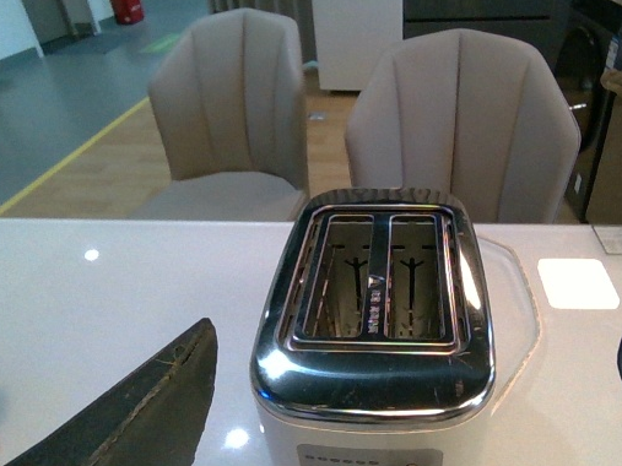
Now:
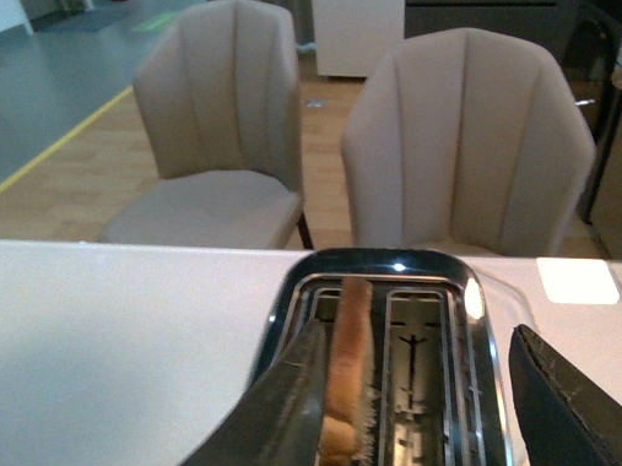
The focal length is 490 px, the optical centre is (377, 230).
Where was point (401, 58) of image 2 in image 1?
[399, 56]
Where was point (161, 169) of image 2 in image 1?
[173, 171]
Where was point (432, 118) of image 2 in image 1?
[429, 111]
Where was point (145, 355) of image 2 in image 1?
[172, 308]
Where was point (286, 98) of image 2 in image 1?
[292, 101]
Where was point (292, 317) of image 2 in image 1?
[309, 238]
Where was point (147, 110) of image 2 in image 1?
[162, 115]
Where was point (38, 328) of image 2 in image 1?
[75, 289]
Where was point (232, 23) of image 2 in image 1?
[241, 32]
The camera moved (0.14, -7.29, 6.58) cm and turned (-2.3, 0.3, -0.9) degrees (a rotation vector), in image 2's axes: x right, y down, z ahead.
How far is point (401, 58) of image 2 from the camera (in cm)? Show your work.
Same point in image 1: (399, 56)
Lens distortion: small
Without the rotation = (399, 56) rotated by (2.3, -0.3, 0.9) degrees = (400, 34)
Shift in y = 34 - 58 = -24 px
Pixels from centre = 34 - 230 = -196 px
Depth = (focal length * move down - pixels from centre * move ahead) / shift = (490 * (-7.29) - (-196) * 6.58) / (-24) = (-3572.1 - (-1289.68)) / (-24) = -2282.42 / (-24) = 95.1 cm
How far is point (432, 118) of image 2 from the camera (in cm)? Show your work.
Same point in image 1: (429, 111)
Lens distortion: small
Without the rotation = (429, 111) rotated by (2.3, -0.3, 0.9) degrees = (429, 91)
Shift in y = 91 - 118 = -27 px
Pixels from centre = 91 - 230 = -139 px
Depth = (focal length * move down - pixels from centre * move ahead) / shift = (490 * (-7.29) - (-139) * 6.58) / (-27) = (-3572.1 - (-914.62)) / (-27) = -2657.48 / (-27) = 98.4 cm
